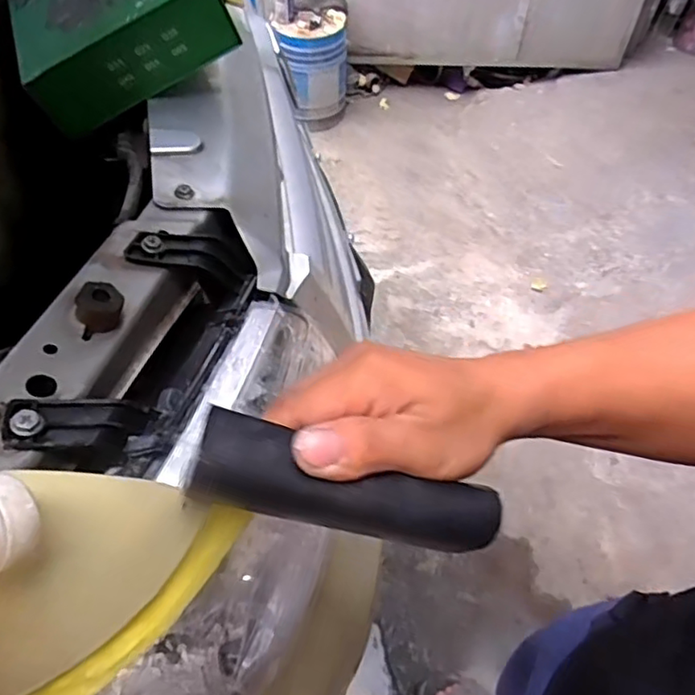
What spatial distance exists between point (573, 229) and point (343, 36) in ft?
3.723

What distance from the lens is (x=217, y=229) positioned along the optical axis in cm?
44.4

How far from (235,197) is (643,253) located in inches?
70.89

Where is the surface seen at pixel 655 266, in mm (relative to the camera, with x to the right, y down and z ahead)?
(958, -252, 1883)

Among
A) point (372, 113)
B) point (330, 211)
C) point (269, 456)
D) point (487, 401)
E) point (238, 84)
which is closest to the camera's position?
point (269, 456)

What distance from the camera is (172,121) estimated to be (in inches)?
19.46

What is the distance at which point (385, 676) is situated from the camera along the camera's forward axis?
1198 millimetres

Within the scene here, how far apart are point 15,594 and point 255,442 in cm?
10.1

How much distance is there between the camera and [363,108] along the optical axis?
8.310 ft

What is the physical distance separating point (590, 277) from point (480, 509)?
1796mm

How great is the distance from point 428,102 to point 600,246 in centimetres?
109.3

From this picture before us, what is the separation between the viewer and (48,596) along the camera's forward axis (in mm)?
227

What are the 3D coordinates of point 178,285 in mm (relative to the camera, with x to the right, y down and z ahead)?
(-113, -41, 404)

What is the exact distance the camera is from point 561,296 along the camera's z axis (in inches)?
73.37

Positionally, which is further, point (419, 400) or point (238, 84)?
point (238, 84)

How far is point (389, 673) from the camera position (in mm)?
1201

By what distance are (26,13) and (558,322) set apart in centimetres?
158.1

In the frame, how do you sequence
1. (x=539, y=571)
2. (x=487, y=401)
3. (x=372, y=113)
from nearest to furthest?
(x=487, y=401) < (x=539, y=571) < (x=372, y=113)

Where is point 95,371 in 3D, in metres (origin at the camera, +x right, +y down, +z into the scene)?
(-0.136, 0.013, 0.326)

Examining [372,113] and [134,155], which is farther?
[372,113]

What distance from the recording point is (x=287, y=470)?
0.252 meters

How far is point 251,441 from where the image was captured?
0.824 ft

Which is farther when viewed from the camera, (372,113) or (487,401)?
(372,113)
